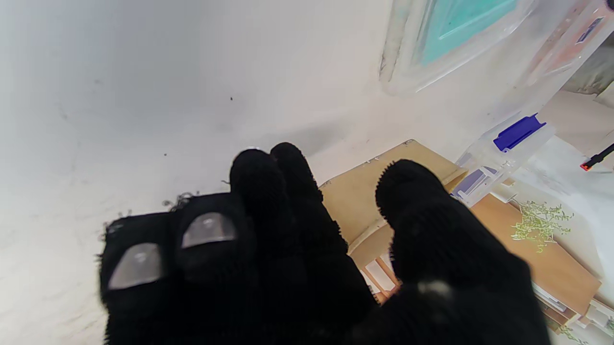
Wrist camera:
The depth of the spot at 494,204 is 76.8cm.
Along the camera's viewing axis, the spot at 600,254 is 67.3cm out.
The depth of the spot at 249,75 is 11.6cm.
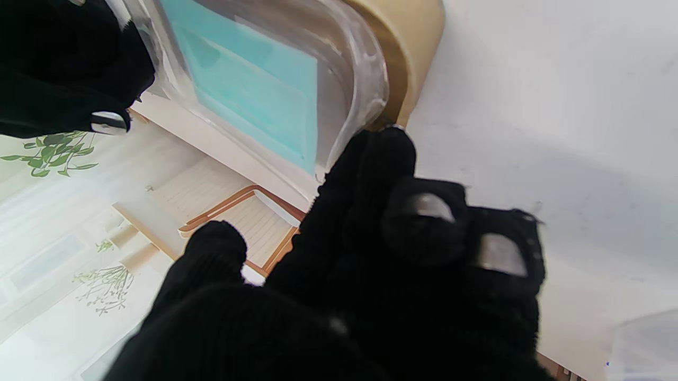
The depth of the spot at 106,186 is 56.5cm.
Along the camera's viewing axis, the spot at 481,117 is 17.2cm out.
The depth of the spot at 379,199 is 10.3cm.
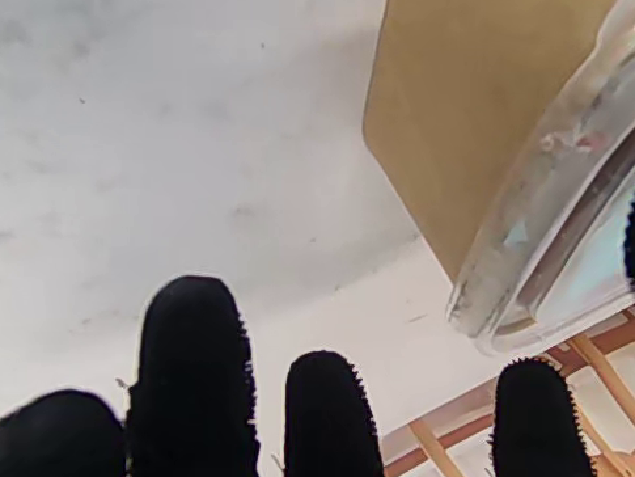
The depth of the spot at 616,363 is 58.3cm.
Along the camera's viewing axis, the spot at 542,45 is 11.7cm out.
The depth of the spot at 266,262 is 21.4cm.
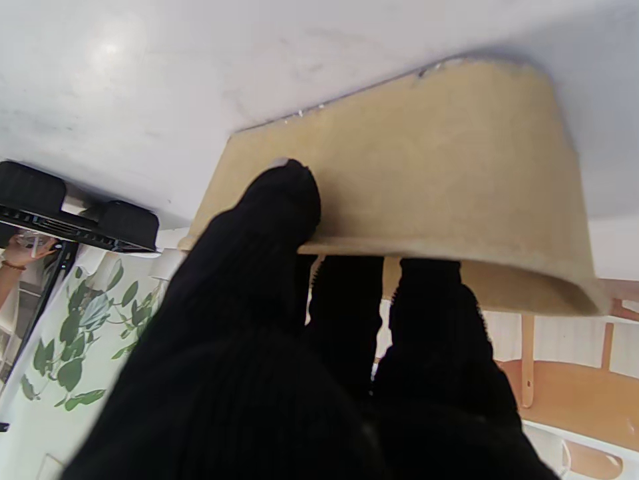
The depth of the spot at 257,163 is 14.9cm.
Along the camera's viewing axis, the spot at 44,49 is 13.5cm out.
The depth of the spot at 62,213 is 32.4cm.
